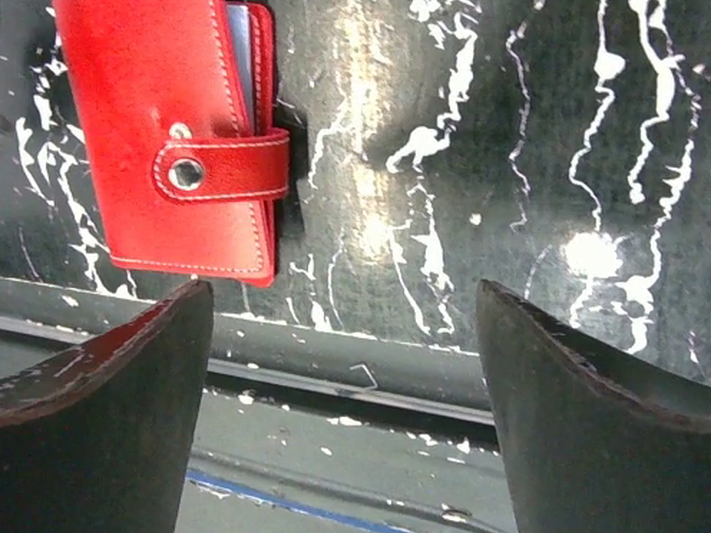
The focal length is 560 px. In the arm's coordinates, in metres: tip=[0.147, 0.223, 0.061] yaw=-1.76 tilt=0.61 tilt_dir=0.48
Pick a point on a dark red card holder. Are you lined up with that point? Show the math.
Dark red card holder: pixel (189, 182)
Spot straight below the gripper: (408, 227)
Offset right in the picture ≈ -0.061 m
Offset up in the picture ≈ 0.020 m
Picture right, in the arm's axes = (cos(yaw), sin(yaw)) = (cos(-1.76), sin(-1.76)) = (-0.188, -0.982)
Picture up, in the arm's axes = (-sin(yaw), cos(yaw)) = (0.982, -0.188)
Move = offset right * picture right + offset up * picture up = -0.061 * (-0.188, -0.982) + 0.020 * (0.982, -0.188) = (0.031, 0.056) m
New position = tip + move = (0.147, 0.223) + (0.031, 0.056) = (0.178, 0.279) m
Length of the move = sqrt(0.031^2 + 0.056^2) = 0.064 m
Lined up (within 0.02 m)? 0.064 >= 0.02, so no
